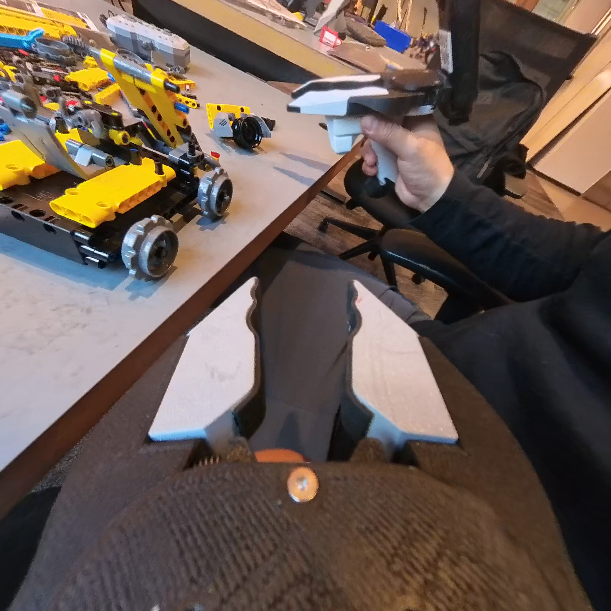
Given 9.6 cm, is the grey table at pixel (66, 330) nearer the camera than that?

No.

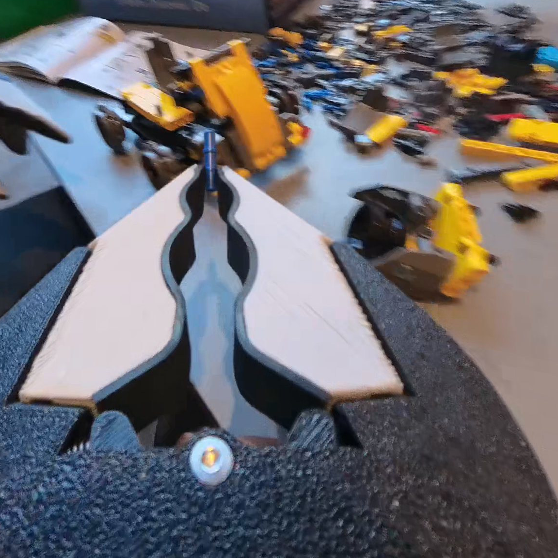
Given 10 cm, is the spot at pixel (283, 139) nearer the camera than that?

No.

